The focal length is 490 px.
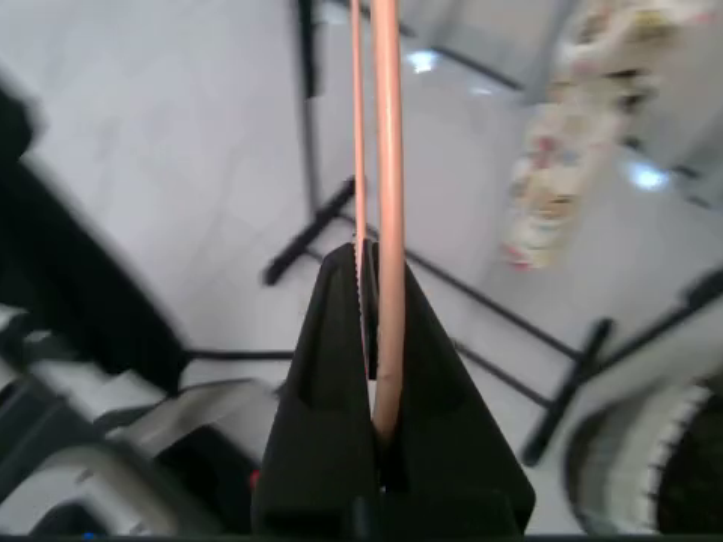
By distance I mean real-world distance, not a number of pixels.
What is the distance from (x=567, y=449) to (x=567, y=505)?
0.106 meters

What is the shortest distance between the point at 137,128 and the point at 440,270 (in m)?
0.976

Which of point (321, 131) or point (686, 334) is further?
point (321, 131)

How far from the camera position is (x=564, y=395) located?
3.548 ft

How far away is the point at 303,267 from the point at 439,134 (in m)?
0.574

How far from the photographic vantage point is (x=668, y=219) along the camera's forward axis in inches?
52.01

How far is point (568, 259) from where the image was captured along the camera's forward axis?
1.260 m

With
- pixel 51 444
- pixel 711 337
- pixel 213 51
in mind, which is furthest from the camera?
pixel 213 51

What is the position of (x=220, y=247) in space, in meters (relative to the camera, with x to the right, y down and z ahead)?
(-0.366, -0.061, 1.233)

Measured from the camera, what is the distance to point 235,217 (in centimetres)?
127.5

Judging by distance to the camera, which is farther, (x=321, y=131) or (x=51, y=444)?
(x=321, y=131)

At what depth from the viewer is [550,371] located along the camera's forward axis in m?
1.127

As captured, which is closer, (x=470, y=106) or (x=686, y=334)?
(x=686, y=334)

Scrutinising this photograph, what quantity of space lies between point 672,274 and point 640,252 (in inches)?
3.41

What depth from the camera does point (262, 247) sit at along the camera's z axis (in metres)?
1.238

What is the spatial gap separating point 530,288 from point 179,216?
0.916 metres

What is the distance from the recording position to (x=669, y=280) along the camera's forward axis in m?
1.239

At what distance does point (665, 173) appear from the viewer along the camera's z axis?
4.516ft

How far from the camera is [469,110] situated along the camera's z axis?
1.477 metres

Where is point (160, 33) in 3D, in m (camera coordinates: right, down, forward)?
(-0.682, -0.805, 1.585)

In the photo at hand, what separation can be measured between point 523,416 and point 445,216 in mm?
528

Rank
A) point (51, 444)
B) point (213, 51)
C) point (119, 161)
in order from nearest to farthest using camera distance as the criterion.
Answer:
point (51, 444), point (119, 161), point (213, 51)

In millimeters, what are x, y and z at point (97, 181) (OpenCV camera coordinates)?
(-747, -254, 1309)
